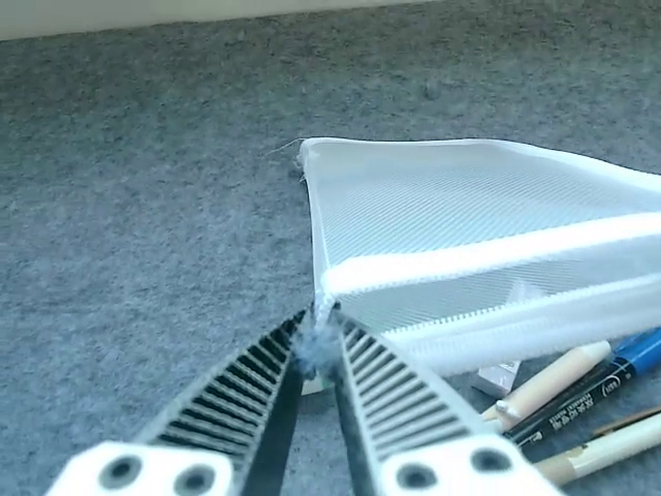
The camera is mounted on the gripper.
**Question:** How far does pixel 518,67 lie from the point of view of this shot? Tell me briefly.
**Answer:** About 14.1 inches.

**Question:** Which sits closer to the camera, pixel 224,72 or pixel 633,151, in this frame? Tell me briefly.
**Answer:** Pixel 633,151 sits closer.

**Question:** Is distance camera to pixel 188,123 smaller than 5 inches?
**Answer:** No.

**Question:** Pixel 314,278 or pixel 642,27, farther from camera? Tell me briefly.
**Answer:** It would be pixel 642,27.

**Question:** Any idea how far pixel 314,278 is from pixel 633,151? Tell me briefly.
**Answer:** Straight line: 8.9 inches.

